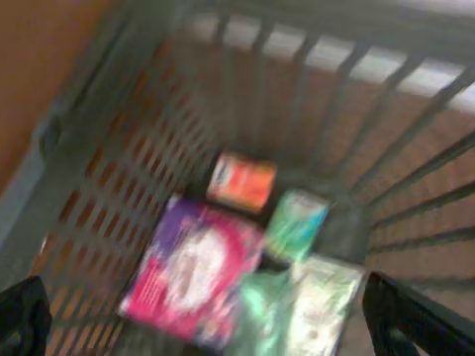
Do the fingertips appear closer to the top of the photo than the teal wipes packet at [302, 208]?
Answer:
No.
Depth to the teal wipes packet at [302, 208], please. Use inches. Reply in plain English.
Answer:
From the viewpoint of this photo, the teal wipes packet at [302, 208] is 15.1 in away.
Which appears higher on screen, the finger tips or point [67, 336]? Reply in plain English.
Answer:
The finger tips are higher in the shot.
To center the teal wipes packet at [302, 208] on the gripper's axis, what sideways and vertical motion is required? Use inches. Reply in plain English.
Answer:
In gripper coordinates, pointing the fingers straight at the teal wipes packet at [302, 208] calls for a shift of 4.4 in right and 5.1 in down.
